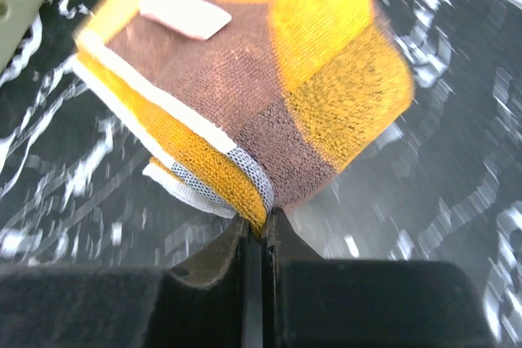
**Question:** If I wanted my jaws lined up with the pale green perforated plastic basket at pixel (x=1, y=18), how far would I slide sideways, in cm?
**Answer:** 12.7 to the left

**Question:** Suppose you drive the end effector forward by 5cm. Would you still come up short of the towel at pixel (x=254, y=106)?
**Answer:** No.

**Question:** How far ahead of the fingertips is the pale green perforated plastic basket at pixel (x=1, y=18), measured along the gripper's pointing direction, in cm?
**Answer:** 8.0

**Question:** Gripper pointing at the towel at pixel (x=254, y=106) with under 2cm of offset from its axis?
**Answer:** No.

